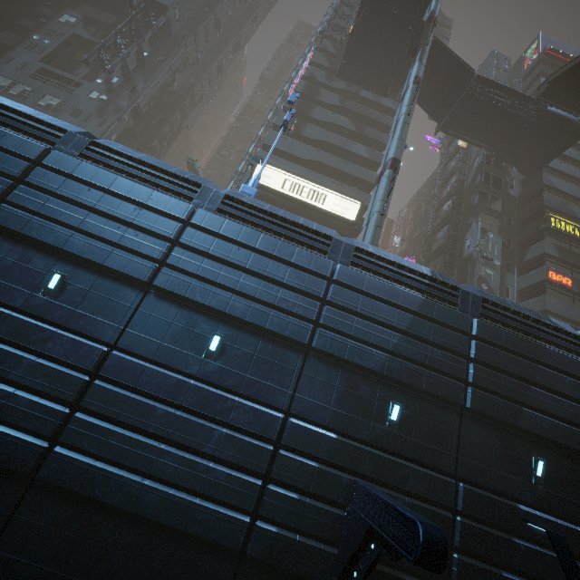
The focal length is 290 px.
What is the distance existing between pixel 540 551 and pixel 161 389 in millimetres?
12866

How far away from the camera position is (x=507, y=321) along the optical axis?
12.5 m

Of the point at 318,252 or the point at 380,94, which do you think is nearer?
the point at 318,252

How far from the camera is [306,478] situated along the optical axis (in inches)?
343

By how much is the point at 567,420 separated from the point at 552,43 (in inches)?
2288

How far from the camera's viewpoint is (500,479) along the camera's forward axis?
9.87 m

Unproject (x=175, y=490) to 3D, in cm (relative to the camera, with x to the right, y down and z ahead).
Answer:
(-321, 562, 812)

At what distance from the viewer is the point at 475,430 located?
10.3 metres

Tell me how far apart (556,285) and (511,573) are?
25.7 metres

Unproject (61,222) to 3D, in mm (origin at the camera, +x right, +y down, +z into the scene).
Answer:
(-8125, -2397, 10297)

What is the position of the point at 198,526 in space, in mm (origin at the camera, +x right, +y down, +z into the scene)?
(-2500, 6417, 7883)

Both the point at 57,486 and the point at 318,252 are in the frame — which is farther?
the point at 318,252

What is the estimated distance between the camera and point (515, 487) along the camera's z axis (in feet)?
32.3

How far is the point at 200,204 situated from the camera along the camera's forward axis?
39.3ft

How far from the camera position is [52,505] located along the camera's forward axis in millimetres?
7691

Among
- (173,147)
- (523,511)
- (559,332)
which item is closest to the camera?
(523,511)

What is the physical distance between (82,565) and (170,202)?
11.1m

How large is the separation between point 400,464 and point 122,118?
3801cm

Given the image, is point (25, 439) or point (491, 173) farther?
point (491, 173)

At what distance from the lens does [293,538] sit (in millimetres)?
8133

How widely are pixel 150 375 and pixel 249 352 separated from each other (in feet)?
10.3

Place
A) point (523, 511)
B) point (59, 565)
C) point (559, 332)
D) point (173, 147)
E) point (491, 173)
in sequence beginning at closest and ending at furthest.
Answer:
1. point (59, 565)
2. point (523, 511)
3. point (559, 332)
4. point (491, 173)
5. point (173, 147)

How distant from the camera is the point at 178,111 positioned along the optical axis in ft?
130
